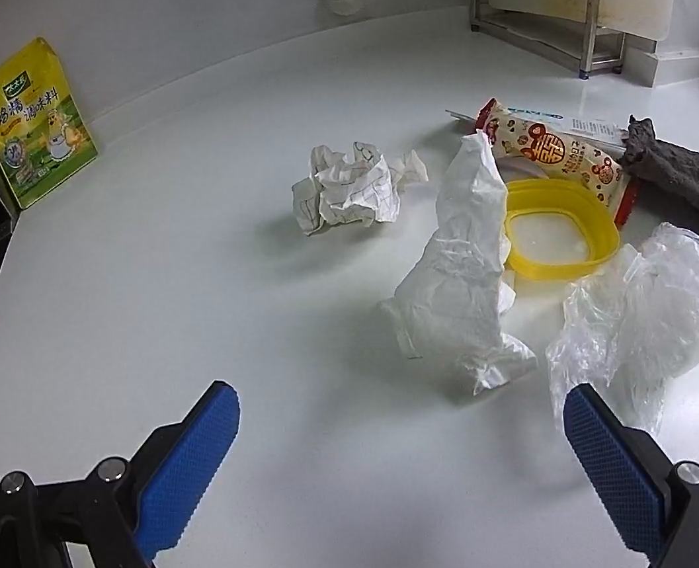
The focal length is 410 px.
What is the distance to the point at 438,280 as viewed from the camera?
0.146 m

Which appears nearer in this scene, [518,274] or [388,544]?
[388,544]

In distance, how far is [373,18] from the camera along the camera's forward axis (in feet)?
1.473

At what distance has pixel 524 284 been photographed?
0.659ft

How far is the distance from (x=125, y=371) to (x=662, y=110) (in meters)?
0.527

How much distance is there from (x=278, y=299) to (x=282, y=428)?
75mm

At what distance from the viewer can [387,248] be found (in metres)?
0.233

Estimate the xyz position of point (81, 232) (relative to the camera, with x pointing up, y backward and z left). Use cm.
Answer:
(4.4, -30.8, 24.5)

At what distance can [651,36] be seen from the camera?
0.849 ft

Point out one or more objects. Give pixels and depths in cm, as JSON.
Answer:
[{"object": "white countertop", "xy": [151, 305], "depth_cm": 23.5}]

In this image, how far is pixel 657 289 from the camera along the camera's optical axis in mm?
143

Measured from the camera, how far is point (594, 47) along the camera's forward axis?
354 millimetres

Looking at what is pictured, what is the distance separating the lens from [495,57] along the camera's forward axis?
0.412m

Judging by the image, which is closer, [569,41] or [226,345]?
[226,345]

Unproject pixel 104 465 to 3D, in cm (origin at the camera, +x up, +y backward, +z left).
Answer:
(-4.0, -7.1, 5.5)

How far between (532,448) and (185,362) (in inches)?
6.92

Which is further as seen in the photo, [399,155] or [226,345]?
[399,155]

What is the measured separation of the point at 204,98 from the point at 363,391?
16.54 inches
